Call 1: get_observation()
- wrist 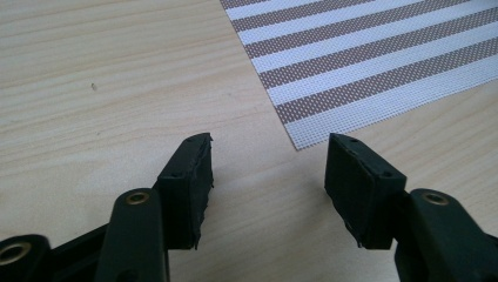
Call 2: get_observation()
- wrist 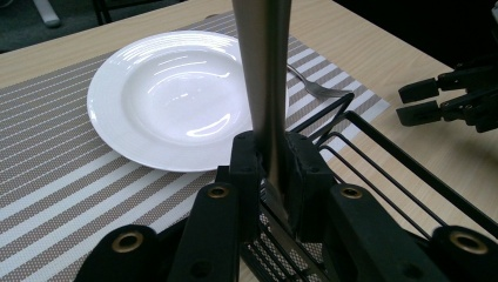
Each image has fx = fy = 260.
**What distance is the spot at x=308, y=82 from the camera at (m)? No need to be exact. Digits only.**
0.36

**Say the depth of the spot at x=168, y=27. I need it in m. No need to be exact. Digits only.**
0.40

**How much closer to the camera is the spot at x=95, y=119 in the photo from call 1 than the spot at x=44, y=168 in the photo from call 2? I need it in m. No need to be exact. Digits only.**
0.12

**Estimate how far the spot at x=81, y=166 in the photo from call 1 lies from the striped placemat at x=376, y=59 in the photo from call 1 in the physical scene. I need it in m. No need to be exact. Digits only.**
0.16

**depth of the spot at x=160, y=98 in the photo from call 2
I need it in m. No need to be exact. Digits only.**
0.30

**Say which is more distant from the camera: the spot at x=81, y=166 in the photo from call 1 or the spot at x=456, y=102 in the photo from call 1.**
spot at x=456, y=102 in the photo from call 1

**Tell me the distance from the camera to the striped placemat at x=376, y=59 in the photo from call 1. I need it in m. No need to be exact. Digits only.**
0.15

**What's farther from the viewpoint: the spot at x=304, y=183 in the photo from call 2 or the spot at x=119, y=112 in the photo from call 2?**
spot at x=119, y=112 in the photo from call 2

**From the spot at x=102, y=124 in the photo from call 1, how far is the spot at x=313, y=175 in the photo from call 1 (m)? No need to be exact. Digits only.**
0.10

